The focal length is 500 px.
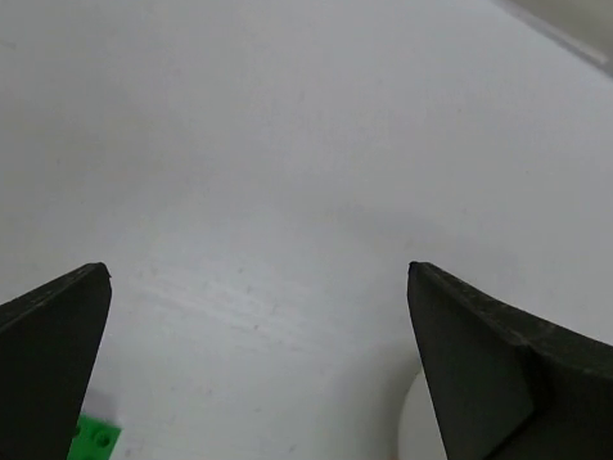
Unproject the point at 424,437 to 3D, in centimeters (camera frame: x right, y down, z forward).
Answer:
(7.4, 13.0, 32.1)

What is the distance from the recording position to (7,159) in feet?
0.938

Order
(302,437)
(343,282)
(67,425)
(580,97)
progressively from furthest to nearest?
(580,97)
(343,282)
(302,437)
(67,425)

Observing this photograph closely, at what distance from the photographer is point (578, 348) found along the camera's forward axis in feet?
0.278

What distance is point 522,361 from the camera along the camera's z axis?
0.276ft

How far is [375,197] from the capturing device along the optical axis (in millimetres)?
401

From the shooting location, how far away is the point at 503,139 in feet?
1.580

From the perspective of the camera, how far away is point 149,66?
13.31 inches

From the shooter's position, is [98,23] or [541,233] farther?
[541,233]

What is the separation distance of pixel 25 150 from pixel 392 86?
0.291 metres

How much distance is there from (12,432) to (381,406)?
0.306 m

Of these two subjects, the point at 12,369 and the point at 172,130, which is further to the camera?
the point at 172,130

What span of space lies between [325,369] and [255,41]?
248mm

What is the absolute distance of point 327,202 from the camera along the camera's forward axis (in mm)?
380

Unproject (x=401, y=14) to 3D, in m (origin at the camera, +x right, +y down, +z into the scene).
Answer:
(0.086, -0.196, 0.457)

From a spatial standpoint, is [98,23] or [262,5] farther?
[262,5]

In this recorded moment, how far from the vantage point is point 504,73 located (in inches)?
19.78

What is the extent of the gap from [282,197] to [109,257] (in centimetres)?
12.7

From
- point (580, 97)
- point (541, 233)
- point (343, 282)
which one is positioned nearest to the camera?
point (343, 282)

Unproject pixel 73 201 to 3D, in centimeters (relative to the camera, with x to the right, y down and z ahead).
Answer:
(-14.3, -1.8, 29.9)

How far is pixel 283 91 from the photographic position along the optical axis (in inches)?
15.06

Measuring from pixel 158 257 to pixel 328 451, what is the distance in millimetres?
172

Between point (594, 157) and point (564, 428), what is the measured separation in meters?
0.545
